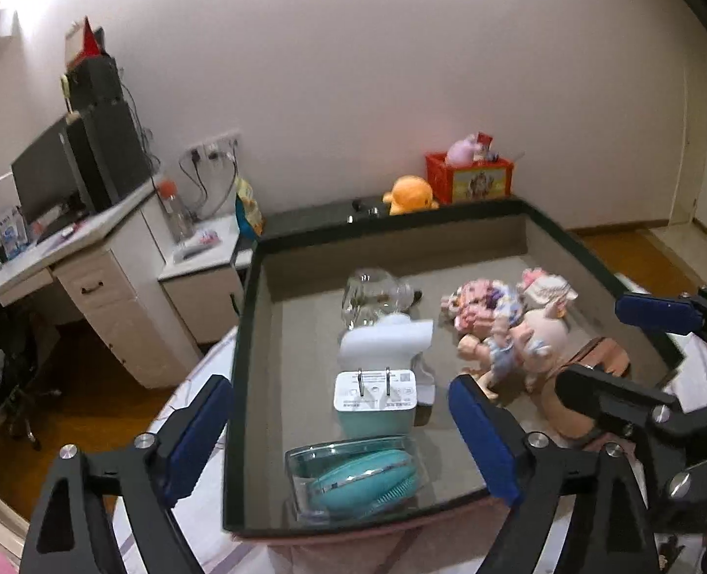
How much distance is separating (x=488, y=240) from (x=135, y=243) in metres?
0.983

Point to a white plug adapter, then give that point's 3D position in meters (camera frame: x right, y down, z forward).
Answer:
[376,392], at (0.011, 0.050, 0.136)

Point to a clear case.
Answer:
[359, 477]

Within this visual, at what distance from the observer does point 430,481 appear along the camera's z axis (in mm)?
136

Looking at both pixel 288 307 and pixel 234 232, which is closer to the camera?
pixel 288 307

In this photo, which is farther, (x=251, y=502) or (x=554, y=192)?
(x=554, y=192)

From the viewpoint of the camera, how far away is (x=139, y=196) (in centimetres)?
82.5

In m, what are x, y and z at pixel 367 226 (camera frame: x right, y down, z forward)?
(0.012, -0.054, 0.265)

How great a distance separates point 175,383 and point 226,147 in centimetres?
97.0

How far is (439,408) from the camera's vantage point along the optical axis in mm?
172

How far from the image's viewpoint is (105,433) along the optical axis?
83.6 cm

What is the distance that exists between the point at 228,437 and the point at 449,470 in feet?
0.387

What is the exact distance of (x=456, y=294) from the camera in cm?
22.4

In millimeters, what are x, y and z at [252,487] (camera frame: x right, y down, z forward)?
(-47, 96, 115)

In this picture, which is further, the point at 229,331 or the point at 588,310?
the point at 229,331

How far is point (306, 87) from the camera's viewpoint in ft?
3.078

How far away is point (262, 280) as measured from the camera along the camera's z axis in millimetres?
251

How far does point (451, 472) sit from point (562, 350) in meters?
0.098

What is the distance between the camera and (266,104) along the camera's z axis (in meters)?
0.950
